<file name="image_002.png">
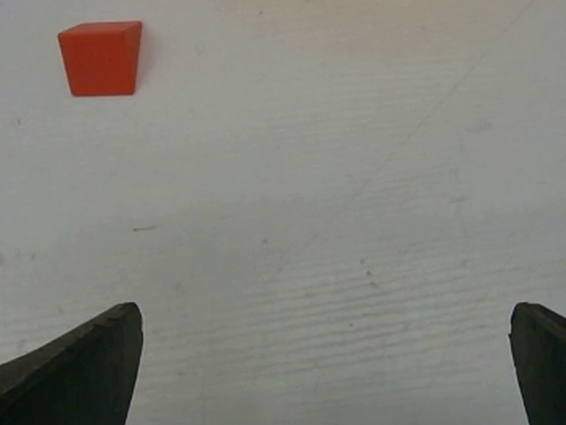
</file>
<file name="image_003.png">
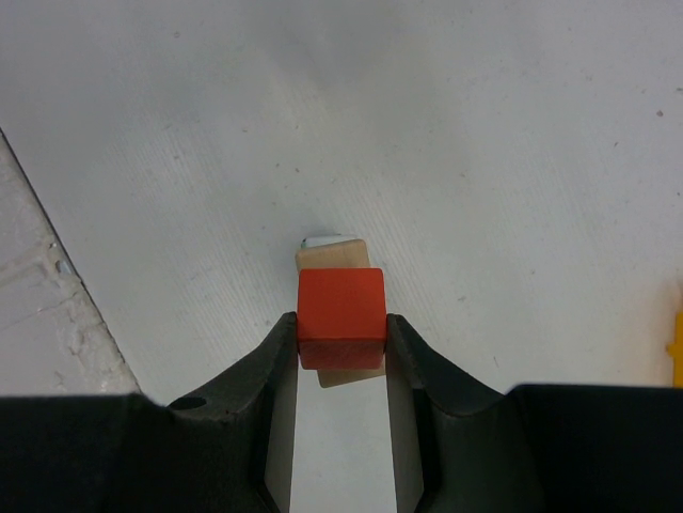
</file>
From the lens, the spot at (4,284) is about 310 millimeters away.
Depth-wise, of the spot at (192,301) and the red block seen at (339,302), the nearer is the red block seen at (339,302).
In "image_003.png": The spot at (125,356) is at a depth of 326 millimeters.
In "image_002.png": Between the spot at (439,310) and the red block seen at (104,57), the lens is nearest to the spot at (439,310).
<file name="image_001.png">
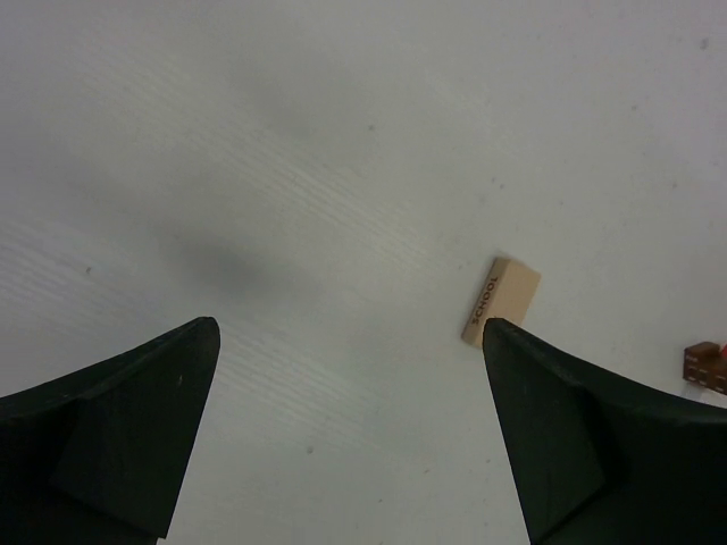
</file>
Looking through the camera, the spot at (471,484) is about 310 millimeters away.
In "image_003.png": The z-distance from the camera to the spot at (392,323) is 127 millimeters.
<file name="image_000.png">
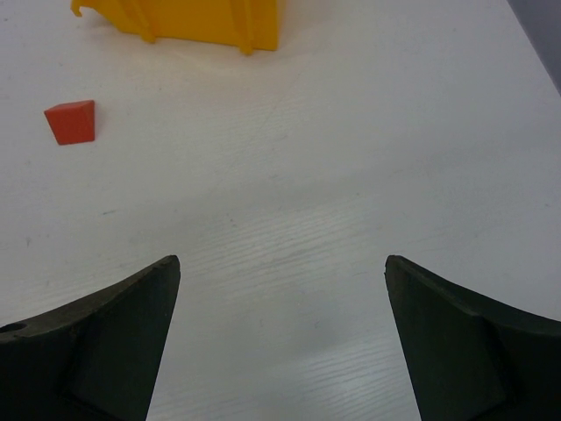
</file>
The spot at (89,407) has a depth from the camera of 81 millimeters.
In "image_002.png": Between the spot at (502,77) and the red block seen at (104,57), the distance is 175 millimeters.
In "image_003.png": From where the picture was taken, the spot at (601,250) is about 358 millimeters away.
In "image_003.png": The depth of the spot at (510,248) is 351 millimeters.
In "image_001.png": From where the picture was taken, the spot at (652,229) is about 340 millimeters away.
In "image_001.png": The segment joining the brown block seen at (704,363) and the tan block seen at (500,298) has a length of 222 millimeters.
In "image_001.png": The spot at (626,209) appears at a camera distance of 326 millimeters.
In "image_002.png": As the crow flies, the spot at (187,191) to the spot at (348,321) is 88 millimeters.
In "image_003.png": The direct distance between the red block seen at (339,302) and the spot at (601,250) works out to 309 millimeters.
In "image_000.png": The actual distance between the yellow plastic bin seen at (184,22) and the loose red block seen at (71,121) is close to 123 millimeters.
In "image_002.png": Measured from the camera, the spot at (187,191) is 267 millimeters away.
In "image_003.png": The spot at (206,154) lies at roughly 326 millimeters from the camera.
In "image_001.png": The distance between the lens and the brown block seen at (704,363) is 364 millimeters.
